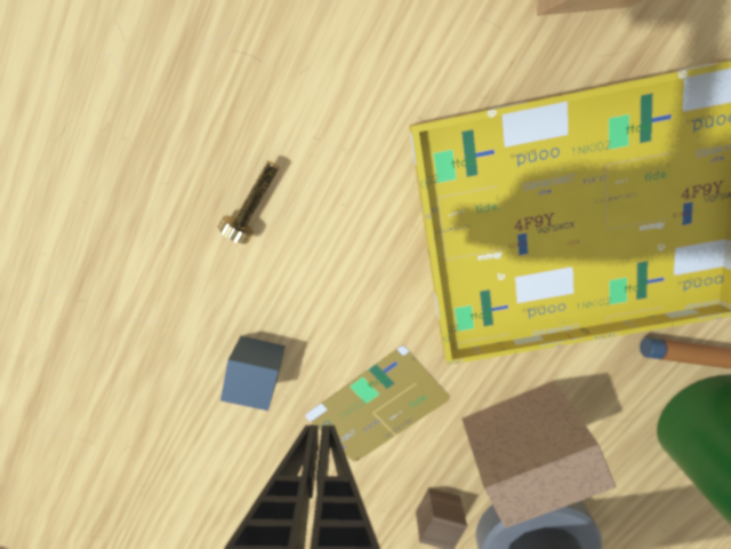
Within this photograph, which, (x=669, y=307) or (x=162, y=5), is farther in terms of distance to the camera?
(x=669, y=307)

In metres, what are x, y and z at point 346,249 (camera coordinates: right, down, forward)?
(-0.011, -0.015, 0.267)

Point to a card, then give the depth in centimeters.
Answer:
[380, 403], 30.5 centimeters

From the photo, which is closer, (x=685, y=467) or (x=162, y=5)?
(x=162, y=5)

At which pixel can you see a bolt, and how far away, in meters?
(256, 196), 0.243 meters

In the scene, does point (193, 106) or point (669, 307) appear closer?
point (193, 106)

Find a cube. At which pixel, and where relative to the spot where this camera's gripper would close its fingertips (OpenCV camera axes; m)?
[252, 373], offset (-0.052, 0.010, 0.130)

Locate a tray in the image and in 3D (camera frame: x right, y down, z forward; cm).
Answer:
(579,214), at (12.3, -3.5, 25.8)

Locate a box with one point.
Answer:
(536, 454)

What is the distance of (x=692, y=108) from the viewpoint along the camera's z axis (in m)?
0.238

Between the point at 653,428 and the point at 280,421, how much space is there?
26.2cm

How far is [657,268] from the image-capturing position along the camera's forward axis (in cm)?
27.0

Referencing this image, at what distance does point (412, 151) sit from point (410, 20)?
6.4 centimetres

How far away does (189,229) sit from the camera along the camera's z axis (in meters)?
0.262

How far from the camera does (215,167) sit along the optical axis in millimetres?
250

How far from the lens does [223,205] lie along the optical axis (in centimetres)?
25.7

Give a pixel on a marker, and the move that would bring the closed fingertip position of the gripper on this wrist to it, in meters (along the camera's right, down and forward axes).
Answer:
[685, 352], offset (0.213, 0.001, 0.147)

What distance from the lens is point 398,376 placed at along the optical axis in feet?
0.977

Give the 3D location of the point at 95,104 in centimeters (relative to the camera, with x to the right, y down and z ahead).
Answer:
(-14.3, -9.0, 23.8)

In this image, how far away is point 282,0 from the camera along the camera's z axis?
0.728 ft

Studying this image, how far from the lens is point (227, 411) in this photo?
0.307 m

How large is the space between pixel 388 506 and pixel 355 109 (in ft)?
0.925

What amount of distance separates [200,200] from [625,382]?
0.973 feet
